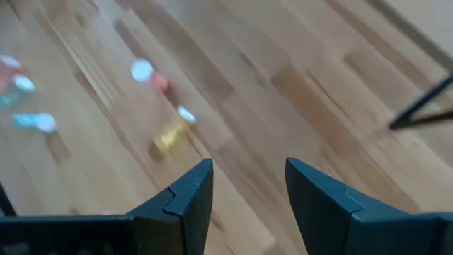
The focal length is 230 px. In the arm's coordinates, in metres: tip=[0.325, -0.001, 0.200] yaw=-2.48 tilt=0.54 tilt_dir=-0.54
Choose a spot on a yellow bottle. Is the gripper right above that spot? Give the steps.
Yellow bottle: pixel (173, 134)
Spot straight below the gripper: (271, 162)
Offset right in the image: about -0.138 m
Offset up in the image: about 0.041 m
Image right, in the arm's axes = (cos(yaw), sin(yaw)) = (cos(-2.48), sin(-2.48)) = (-0.789, -0.614)
Image up, in the arm's axes = (-sin(yaw), cos(yaw)) = (0.614, -0.789)
Move = offset right * image right + offset up * image up = -0.138 * (-0.789, -0.614) + 0.041 * (0.614, -0.789) = (0.134, 0.052) m
Target = tip + move = (0.325, -0.001) + (0.134, 0.052) = (0.459, 0.051) m
Distance to move = sqrt(0.134^2 + 0.052^2) = 0.144 m
Lined up (within 0.02 m)? 0.144 >= 0.02, so no
